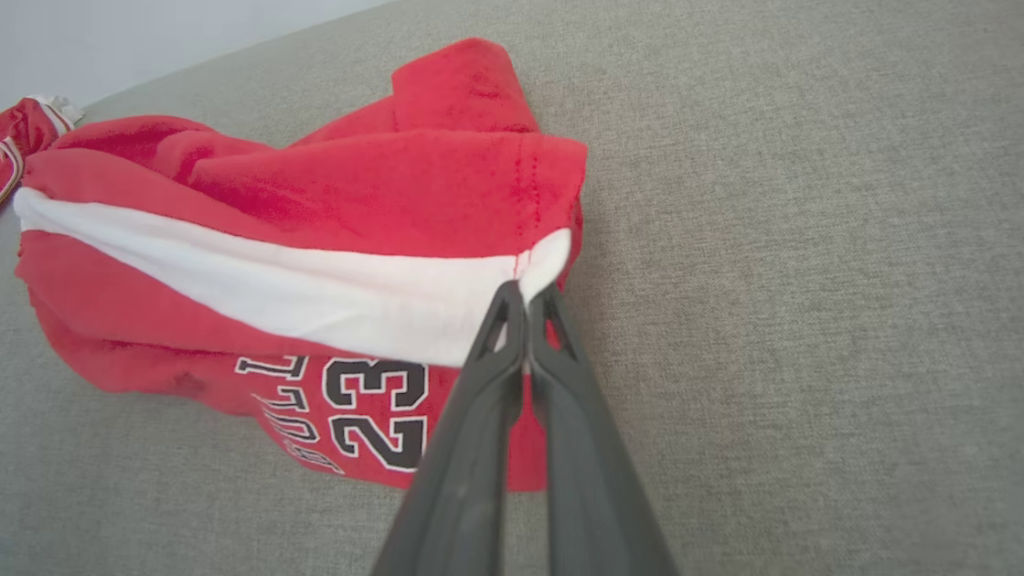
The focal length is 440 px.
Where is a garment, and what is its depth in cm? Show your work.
Location: (262, 280)
Endpoints: (287, 147), (361, 477)
Size in the image = √((361 − 287)² + (477 − 147)²) = 338 px
Physical size ≈ 12.6 cm
Distance = focal length × physical size ÷ size in the image = 440 × 12.6 ÷ 338 = 16.4 cm
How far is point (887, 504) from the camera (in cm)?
11.5
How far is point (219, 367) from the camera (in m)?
0.17
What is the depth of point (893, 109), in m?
0.17
